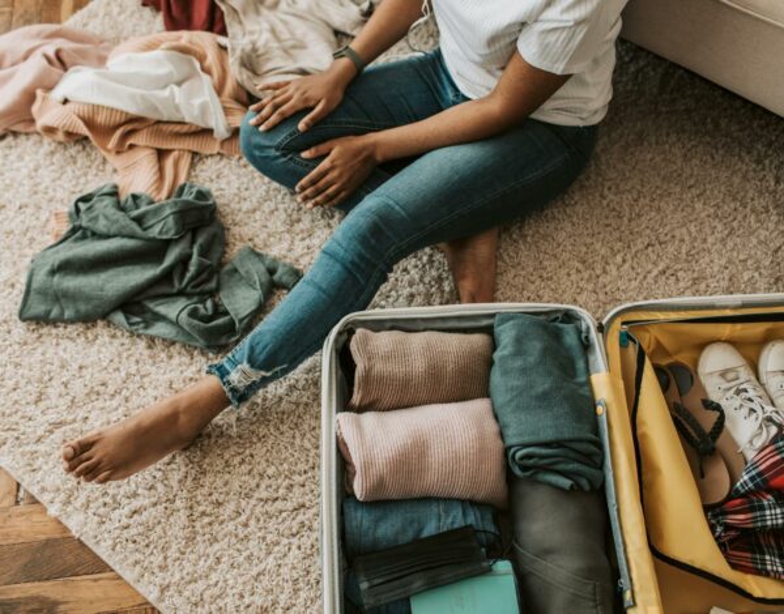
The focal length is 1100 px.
farther target (the peach knit sweater on floor at [143, 136], the folded grey garment at [418, 369]) = The peach knit sweater on floor.
closer to camera (the blue jeans at [393, 203] vs the spot at pixel [212, 135]) = The blue jeans at [393, 203].
viewer distance to the white cloth on floor at [149, 89] = 7 ft.
the spot at pixel [1, 340] vs the spot at pixel [588, 453] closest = The spot at pixel [588, 453].
the folded green garment at [153, 269] camera depth = 7 ft.
estimated 3D distance, the peach knit sweater on floor at [143, 136] to the folded green garment at [153, 269] = 1 ft.
